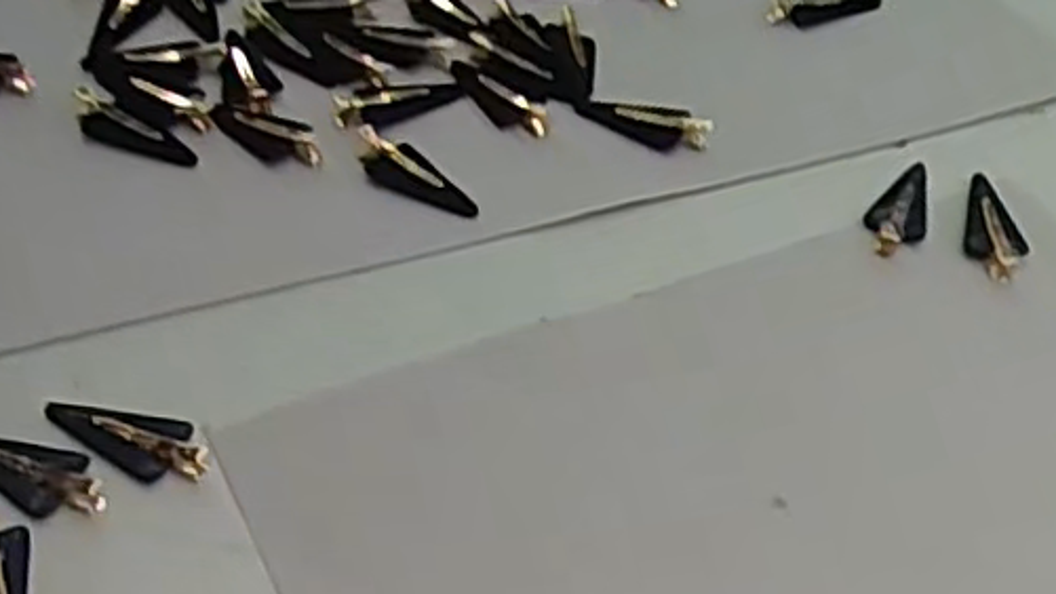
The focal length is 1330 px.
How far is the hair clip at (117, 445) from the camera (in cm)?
45.8
